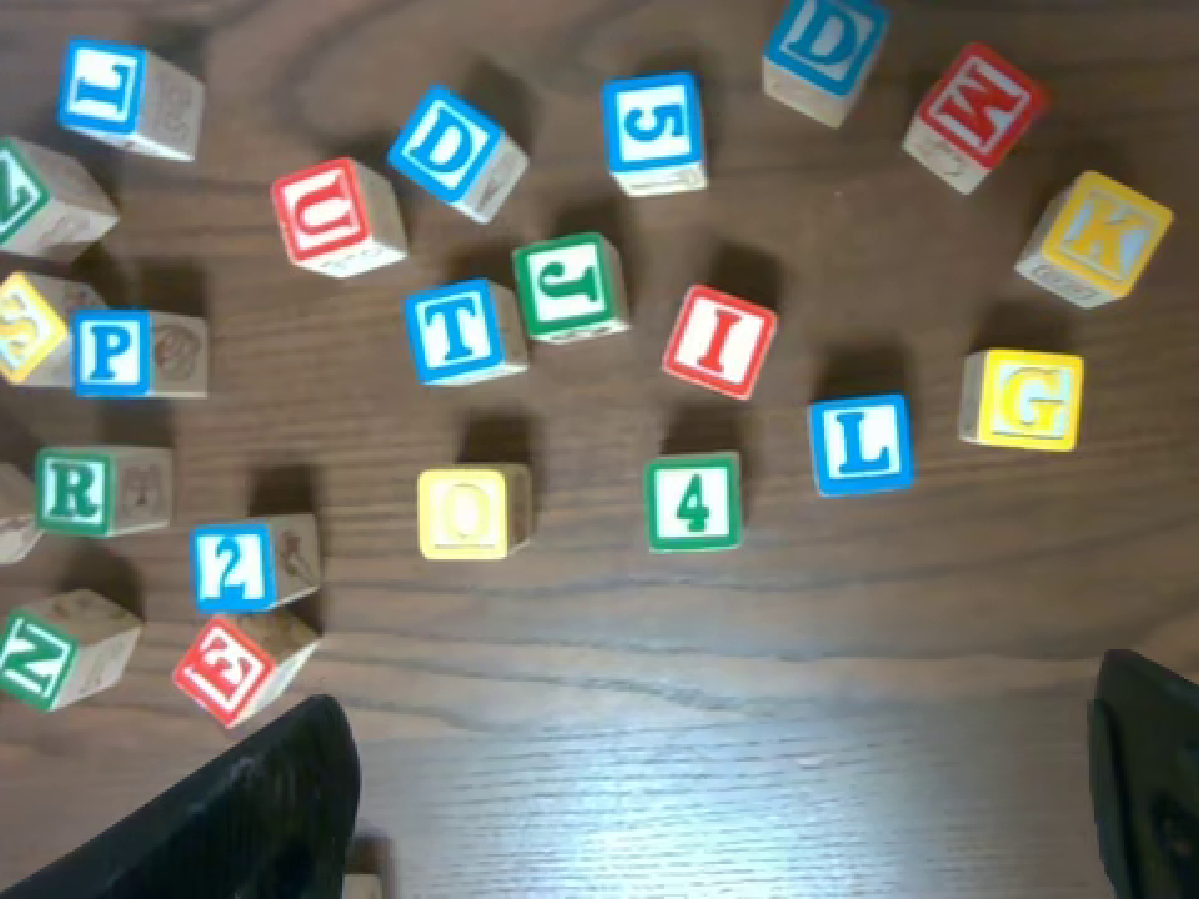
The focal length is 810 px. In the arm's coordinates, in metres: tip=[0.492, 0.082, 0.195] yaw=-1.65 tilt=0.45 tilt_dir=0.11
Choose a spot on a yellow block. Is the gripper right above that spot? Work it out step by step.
Yellow block: at (1022, 385)
Where the gripper would land: (749, 548)
Offset right in the image ≈ 0.087 m
Offset up in the image ≈ 0.057 m
Image right, in the arm's axes = (cos(yaw), sin(yaw)) = (cos(-1.65), sin(-1.65)) = (-0.079, -0.997)
Image up, in the arm's axes = (-sin(yaw), cos(yaw)) = (0.997, -0.079)
Move = offset right × image right + offset up × image up = 0.087 × (-0.079, -0.997) + 0.057 × (0.997, -0.079) = (0.050, -0.091) m
Target = tip + move = (0.492, 0.082) + (0.050, -0.091) = (0.542, -0.009) m
Distance to move = √(0.050² + (-0.091)²) = 0.104 m
Lined up (within 0.02 m)? 0.104 ≥ 0.02, so no
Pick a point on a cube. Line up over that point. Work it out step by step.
Cube: at (1100, 225)
Where the gripper would land: (749, 548)
Offset right in the image ≈ 0.110 m
Offset up in the image ≈ 0.107 m
Image right, in the arm's axes = (cos(yaw), sin(yaw)) = (cos(-1.65), sin(-1.65)) = (-0.079, -0.997)
Image up, in the arm's axes = (-sin(yaw), cos(yaw)) = (0.997, -0.079)
Move = offset right × image right + offset up × image up = 0.110 × (-0.079, -0.997) + 0.107 × (0.997, -0.079) = (0.098, -0.118) m
Target = tip + move = (0.492, 0.082) + (0.098, -0.118) = (0.590, -0.036) m
Distance to move = √(0.098² + (-0.118)²) = 0.153 m
Lined up before moving (within 0.02 m)? 0.153 ≥ 0.02, so no
